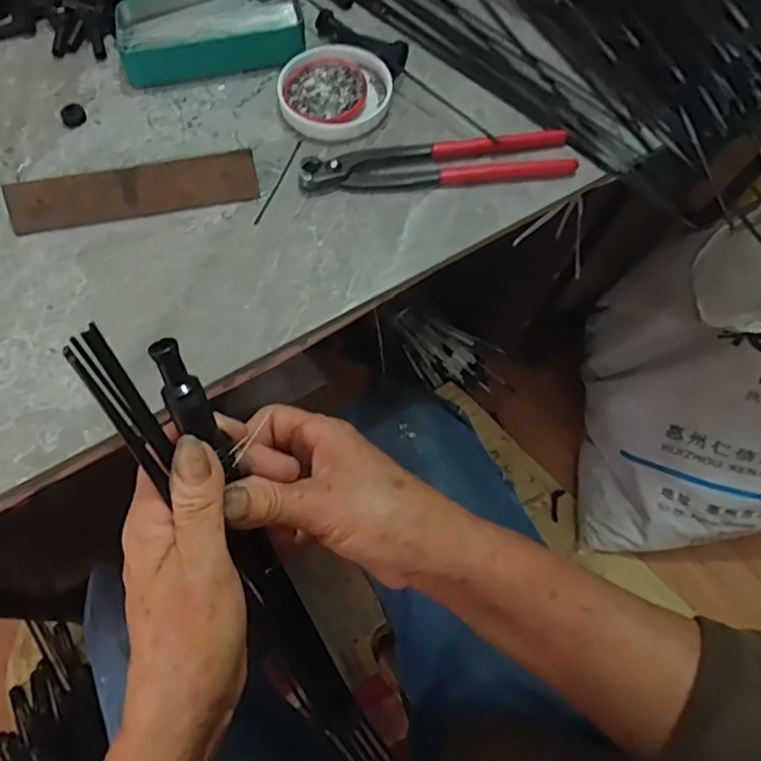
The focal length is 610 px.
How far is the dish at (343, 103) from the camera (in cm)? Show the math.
Edges: (277, 93), (393, 93)
True size ≈ 9.2 cm
Apparent size = 393 − 277 = 116 px
Distance = focal length × true size / apparent size = 610 × 9.2 / 116 = 48.4 cm
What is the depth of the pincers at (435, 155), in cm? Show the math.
Edges: (298, 183), (573, 158)
True size ≈ 20.3 cm
Apparent size = √((573 − 298)² + (183 − 158)²) = 276 px
Distance = focal length × true size / apparent size = 610 × 20.3 / 276 = 44.9 cm
